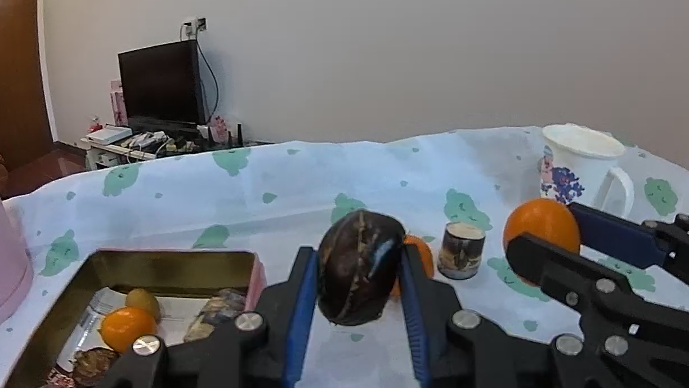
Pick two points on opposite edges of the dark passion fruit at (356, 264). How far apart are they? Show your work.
Actual span ≈ 4.1 cm
Endpoints: (345, 325), (367, 210)
Apparent span = sqrt((367 - 345)^2 + (325 - 210)^2) = 117 px
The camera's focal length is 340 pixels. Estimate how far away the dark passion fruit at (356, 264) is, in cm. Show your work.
Distance = focal length * actual span / apparent span = 340 * 4.1 / 117 = 11.9 cm
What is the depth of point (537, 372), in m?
0.062
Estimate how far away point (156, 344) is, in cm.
6.4
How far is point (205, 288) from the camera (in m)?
0.234
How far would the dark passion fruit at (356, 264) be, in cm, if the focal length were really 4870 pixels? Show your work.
Distance = focal length * actual span / apparent span = 4870 * 4.1 / 117 = 170.7 cm
